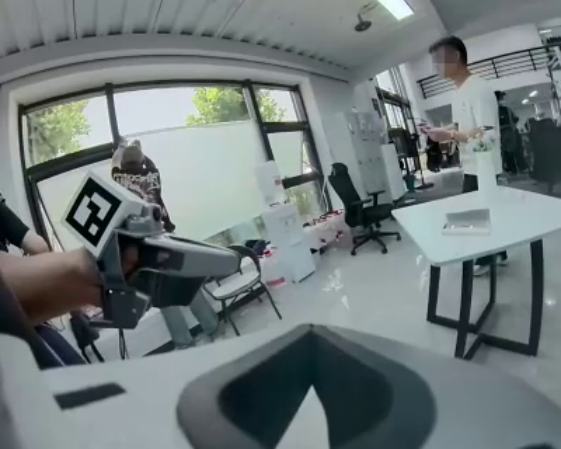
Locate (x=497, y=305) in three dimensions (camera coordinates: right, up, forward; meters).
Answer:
(1.356, -0.535, 0.873)

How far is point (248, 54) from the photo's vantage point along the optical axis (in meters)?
2.151

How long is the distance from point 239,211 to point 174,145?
1.065 meters

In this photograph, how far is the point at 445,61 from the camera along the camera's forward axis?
843 millimetres

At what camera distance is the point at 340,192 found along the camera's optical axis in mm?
2486

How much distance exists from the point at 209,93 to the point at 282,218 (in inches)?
71.75

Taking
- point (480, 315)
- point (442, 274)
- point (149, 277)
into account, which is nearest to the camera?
point (149, 277)

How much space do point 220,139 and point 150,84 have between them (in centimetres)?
102.3

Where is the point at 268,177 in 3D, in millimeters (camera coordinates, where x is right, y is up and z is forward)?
(-130, 488, 2185)

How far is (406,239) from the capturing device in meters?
2.336

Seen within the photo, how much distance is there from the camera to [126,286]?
0.596 ft

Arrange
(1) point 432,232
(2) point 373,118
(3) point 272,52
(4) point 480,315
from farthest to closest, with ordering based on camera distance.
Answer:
(2) point 373,118 > (3) point 272,52 > (4) point 480,315 > (1) point 432,232

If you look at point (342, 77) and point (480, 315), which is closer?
point (480, 315)

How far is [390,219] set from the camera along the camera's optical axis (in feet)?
10.291

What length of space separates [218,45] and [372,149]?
255.3 centimetres

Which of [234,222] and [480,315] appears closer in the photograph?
[480,315]

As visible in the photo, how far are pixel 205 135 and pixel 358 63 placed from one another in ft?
10.119

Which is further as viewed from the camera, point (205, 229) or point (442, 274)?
point (205, 229)

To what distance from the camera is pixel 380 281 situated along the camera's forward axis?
68.23 inches

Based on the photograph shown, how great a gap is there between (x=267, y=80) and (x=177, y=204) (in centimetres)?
212.3

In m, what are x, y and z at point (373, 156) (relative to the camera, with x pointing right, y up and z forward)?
(1.447, 1.089, 3.020)

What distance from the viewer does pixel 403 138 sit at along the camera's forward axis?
3940mm

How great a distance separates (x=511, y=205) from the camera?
562 millimetres
